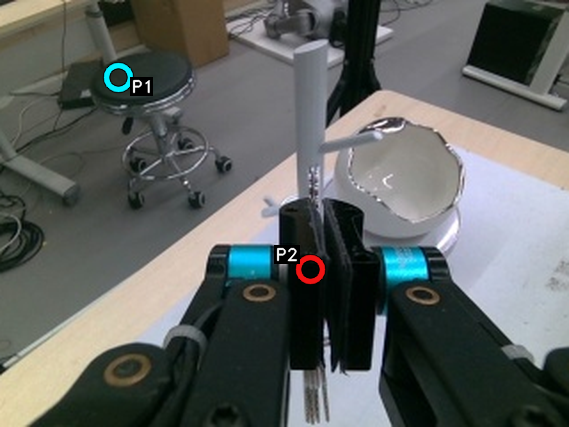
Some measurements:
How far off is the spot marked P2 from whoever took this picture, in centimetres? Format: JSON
{"value_cm": 8.1}
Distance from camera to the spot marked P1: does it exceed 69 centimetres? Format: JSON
{"value": true}
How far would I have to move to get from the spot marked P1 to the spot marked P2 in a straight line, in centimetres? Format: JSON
{"value_cm": 127.0}
